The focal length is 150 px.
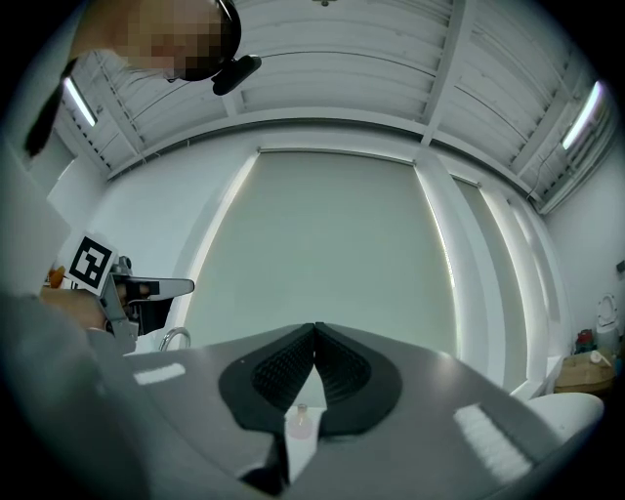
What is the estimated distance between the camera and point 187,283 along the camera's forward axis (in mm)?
207

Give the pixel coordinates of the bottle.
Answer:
(301, 421)

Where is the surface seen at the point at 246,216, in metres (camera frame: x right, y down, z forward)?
(-0.444, -0.220, 0.918)

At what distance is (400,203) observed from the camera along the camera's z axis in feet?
3.273

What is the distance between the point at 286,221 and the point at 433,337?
107.5 cm

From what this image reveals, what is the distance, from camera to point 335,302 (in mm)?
684

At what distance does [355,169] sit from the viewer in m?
1.171

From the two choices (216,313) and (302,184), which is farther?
(302,184)

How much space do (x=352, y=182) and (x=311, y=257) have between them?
0.716 m

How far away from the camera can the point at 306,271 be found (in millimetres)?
751

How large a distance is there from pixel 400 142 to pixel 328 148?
27.62 inches

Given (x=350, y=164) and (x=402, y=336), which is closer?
(x=402, y=336)

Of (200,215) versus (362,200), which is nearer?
(200,215)

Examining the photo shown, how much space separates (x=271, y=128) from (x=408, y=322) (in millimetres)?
1927

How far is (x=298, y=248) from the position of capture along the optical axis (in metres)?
0.811

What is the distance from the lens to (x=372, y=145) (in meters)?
1.166

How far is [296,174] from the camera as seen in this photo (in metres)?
1.121

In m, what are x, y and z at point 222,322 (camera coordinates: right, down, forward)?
(-0.449, 0.360, 0.617)
